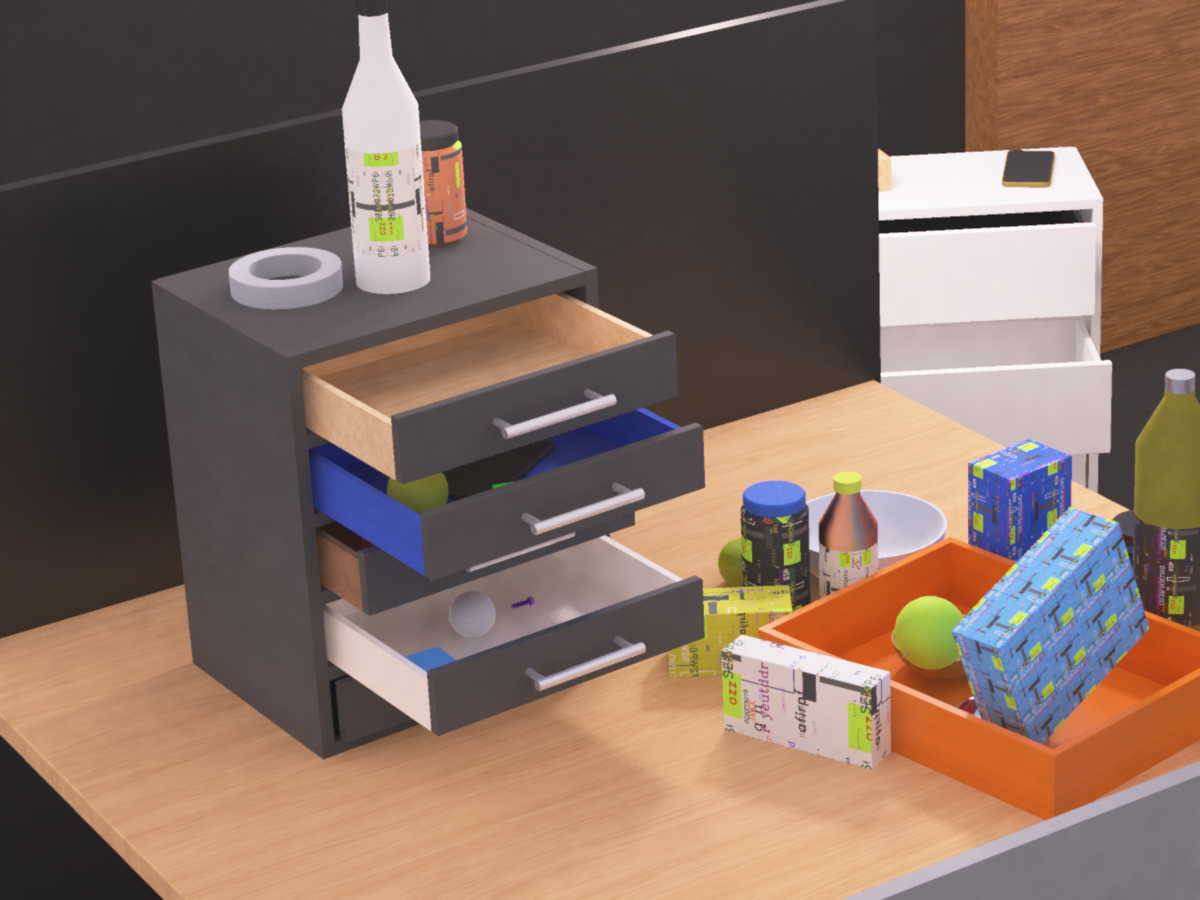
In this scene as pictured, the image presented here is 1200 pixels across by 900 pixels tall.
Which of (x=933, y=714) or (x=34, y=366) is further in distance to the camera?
(x=34, y=366)

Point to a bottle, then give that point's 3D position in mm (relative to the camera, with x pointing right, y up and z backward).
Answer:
(384, 165), at (-215, 284, -3235)

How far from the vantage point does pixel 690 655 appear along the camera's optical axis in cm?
343.9

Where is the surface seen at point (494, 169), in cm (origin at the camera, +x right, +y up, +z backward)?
(-12.2, 32.6, -375.9)

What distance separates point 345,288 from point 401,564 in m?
0.306

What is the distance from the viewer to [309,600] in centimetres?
324.8

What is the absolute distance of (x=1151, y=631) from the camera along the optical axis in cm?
336.7

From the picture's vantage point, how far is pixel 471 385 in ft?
10.744

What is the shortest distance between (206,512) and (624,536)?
58.5 cm

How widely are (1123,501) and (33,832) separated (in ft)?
8.044

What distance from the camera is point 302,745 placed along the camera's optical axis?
3351 mm

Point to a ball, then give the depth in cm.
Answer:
(472,614), 330.1 cm

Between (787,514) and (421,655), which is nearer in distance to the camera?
(421,655)

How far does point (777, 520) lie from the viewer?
348.4 centimetres

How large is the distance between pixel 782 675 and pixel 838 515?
26.0 centimetres

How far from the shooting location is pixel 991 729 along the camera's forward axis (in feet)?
10.375

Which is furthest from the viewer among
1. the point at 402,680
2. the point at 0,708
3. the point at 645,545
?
the point at 645,545

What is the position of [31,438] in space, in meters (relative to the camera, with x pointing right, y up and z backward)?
(-0.623, 0.013, -3.549)

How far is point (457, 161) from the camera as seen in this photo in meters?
3.384
